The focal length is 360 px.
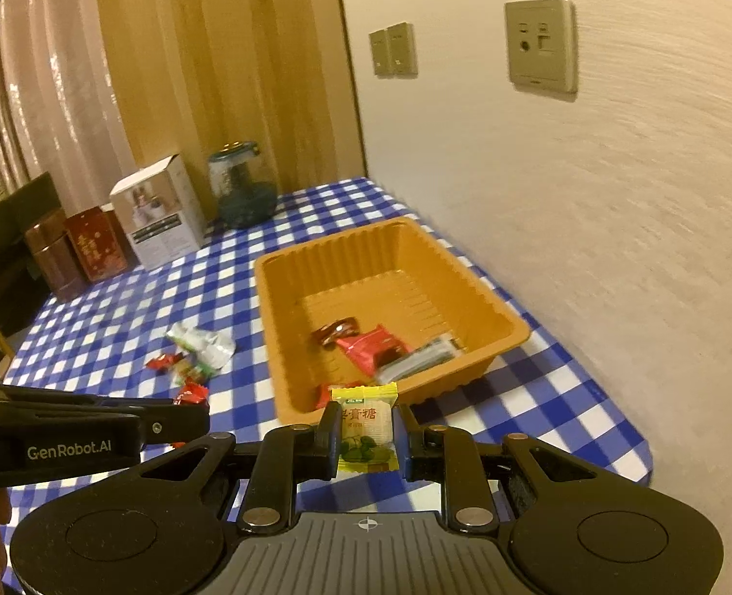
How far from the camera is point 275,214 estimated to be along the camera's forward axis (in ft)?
2.371

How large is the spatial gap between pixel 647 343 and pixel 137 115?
0.886m

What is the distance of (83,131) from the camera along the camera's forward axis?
110.7 cm

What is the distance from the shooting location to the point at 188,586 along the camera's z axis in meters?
0.034

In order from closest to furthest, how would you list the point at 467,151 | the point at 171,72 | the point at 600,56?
the point at 600,56
the point at 467,151
the point at 171,72

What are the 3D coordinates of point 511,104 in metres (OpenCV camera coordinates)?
(0.142, -0.194, 0.303)

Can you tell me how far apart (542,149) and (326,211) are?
0.472 metres

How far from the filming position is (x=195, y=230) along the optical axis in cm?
64.8

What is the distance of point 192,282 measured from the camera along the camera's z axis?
561 mm

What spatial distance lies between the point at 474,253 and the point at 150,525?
1.564ft

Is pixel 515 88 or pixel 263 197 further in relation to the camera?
pixel 263 197

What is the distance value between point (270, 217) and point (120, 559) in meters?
0.721

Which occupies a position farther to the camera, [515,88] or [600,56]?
[515,88]

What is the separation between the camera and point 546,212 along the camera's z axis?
0.314 meters

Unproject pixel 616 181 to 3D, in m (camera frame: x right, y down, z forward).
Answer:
(0.189, -0.093, 0.219)

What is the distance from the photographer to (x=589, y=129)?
226mm

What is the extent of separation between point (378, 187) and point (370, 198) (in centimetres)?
6.2

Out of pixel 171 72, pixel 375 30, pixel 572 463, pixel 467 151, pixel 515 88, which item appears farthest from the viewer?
pixel 171 72

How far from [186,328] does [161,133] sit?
0.470 metres

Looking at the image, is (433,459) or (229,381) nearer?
(433,459)

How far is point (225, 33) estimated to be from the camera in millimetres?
551

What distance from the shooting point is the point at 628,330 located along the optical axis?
24.4 centimetres

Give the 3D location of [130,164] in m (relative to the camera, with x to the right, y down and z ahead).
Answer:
(-1.043, -0.612, 1.293)
